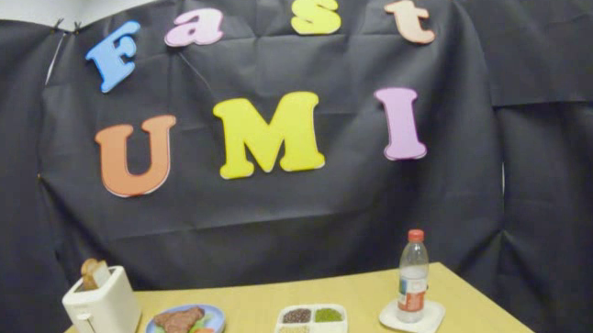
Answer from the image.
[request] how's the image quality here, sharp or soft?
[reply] It's a bit soft and low-res, but the large letters are still readable.
[request] Which is at less depth: the blue plate located at (184, 327) or the white toaster located at (102, 313)?
[reply] white toaster
[request] From where this photo was taken, how far away is the spot at pixel (469, 124)? In cm, please. Leave out the unit.
[reply] 96.9
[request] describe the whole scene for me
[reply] A light wooden table holds a white toaster with bread in it, a blue plate of food, a white divided tray with dark and green contents, and a red-capped bottle on a white base. Behind it hangs a black sheet decorated with colourful letters spelling "Fast UMI".
[request] For the log: distance between the white divided tray located at (311, 325) and the white coaster located at (426, 326)? In cm, please. Leave out the unit.
[reply] 25.1
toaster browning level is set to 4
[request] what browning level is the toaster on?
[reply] level 4
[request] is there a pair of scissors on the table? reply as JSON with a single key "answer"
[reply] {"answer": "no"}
